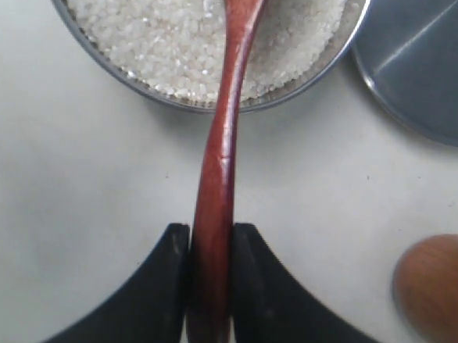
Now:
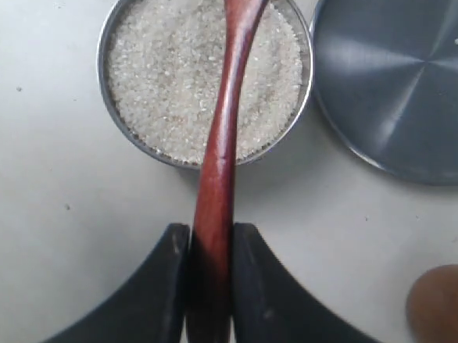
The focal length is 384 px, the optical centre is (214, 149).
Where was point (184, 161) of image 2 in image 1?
[170, 94]
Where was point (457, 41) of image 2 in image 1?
out of view
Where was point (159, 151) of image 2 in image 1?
[131, 75]
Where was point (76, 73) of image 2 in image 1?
out of view
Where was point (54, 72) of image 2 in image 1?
out of view
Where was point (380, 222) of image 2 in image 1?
[380, 182]
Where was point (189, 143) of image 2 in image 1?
[181, 67]
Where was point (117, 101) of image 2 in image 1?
out of view
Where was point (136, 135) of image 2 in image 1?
[95, 43]
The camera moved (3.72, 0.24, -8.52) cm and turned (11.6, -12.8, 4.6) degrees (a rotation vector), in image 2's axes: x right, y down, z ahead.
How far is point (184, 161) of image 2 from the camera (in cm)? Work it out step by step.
Match in image 1: (170, 94)
Lens distortion: small
Corrected for the turn = (170, 94) rotated by (-11.6, 12.8, -4.6) degrees = (255, 173)
Disparity in x = 255 − 184 = 71 px
Pixels from centre = 255 − 214 = 41 px
Depth = (focal length × move right − pixels from centre × move ahead) ÷ disparity = (384 × 3.72 − 41 × (-8.52)) ÷ 71 = (1428.48 − (-349.32)) ÷ 71 = 1777.8 ÷ 71 = 25.0 cm
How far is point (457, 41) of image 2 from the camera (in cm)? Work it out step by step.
Match in image 1: out of view, so can't triangulate
Estimated depth ≈ 30.9 cm
